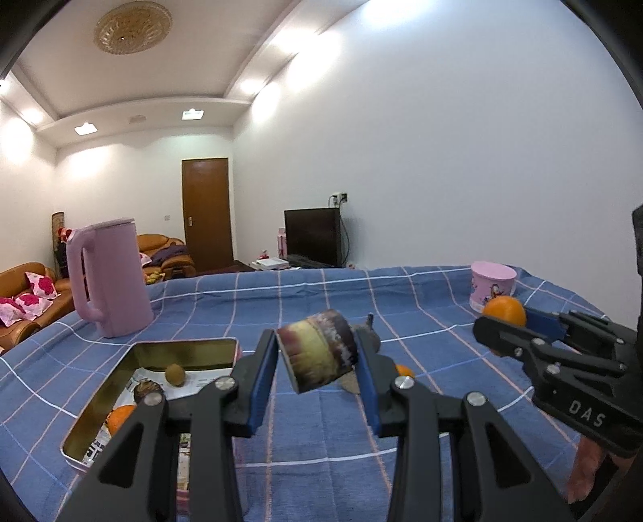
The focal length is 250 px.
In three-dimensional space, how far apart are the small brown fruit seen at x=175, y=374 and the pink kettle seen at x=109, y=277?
Best guess: 250 millimeters.
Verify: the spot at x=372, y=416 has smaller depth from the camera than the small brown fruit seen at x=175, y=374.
yes
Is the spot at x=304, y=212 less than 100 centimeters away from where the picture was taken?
no
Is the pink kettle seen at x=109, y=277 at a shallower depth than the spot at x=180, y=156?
yes
